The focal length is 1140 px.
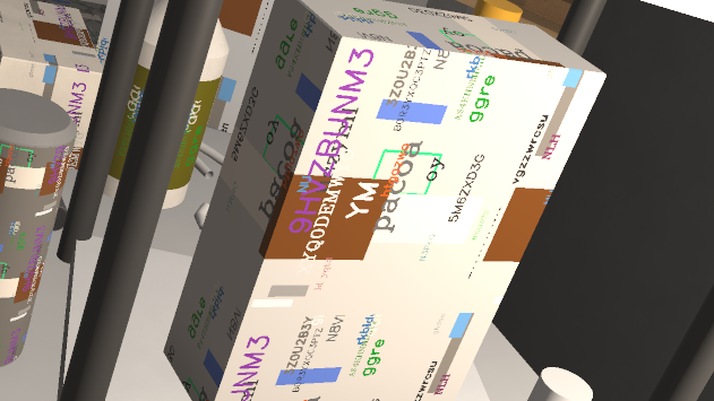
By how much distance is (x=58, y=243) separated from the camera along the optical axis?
2.243ft

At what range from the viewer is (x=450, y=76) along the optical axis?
0.507m

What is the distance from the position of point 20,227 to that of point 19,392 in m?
0.089

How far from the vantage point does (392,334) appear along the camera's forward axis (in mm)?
582

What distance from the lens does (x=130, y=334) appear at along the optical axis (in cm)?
59.6

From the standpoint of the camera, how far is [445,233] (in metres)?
0.560

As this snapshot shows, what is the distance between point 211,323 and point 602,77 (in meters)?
0.223

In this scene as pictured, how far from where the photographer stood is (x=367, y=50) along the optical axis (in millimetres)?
477

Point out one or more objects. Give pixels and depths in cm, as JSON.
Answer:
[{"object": "box", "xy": [371, 206], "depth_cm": 52.6}]

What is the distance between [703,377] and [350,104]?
0.187 metres

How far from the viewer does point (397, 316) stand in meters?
0.576

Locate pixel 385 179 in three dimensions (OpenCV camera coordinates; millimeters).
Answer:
(13, -10, 521)

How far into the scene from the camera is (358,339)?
57.1 centimetres

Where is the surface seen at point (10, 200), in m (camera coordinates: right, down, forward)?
(-0.156, 0.000, 0.508)
